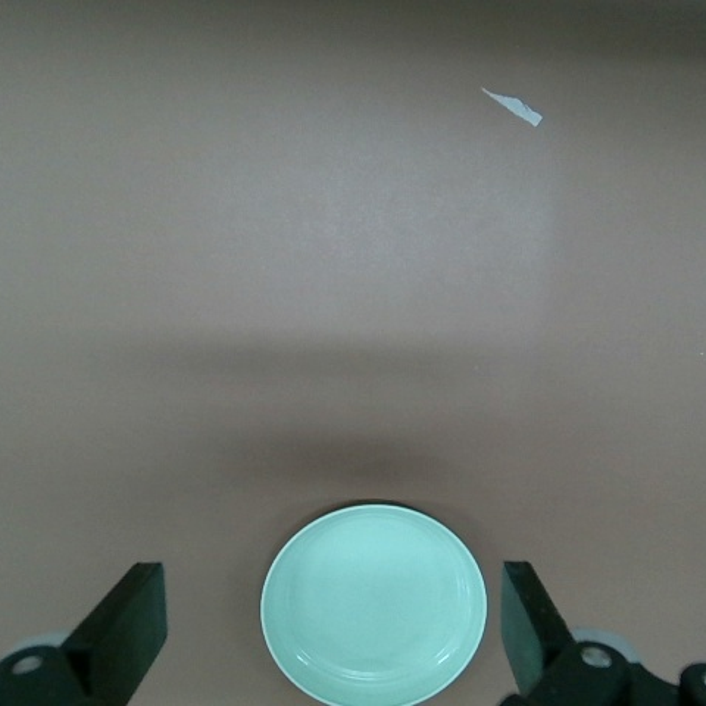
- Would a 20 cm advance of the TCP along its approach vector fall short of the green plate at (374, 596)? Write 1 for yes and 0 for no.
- 1
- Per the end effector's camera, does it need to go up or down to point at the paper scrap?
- Up
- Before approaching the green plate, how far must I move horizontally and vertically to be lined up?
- Right 1.3 cm, down 18.3 cm
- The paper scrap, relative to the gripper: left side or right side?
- Right
